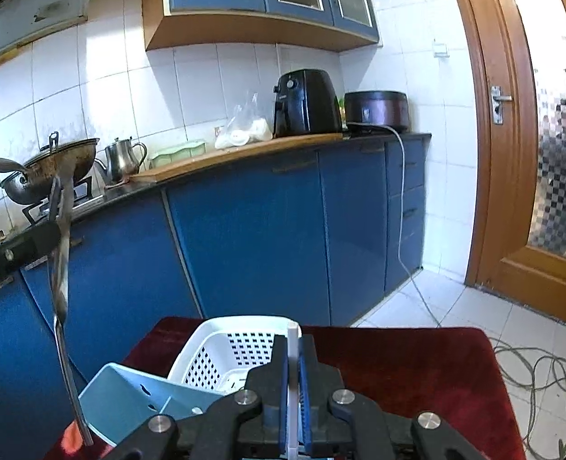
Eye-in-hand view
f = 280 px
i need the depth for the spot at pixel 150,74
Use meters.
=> 0.901m
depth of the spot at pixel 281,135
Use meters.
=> 1.070m
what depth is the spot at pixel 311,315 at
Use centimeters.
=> 96.6cm
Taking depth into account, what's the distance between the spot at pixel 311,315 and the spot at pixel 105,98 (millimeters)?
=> 1143mm
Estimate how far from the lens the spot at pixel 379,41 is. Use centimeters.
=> 121.2cm
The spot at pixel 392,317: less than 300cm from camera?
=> yes
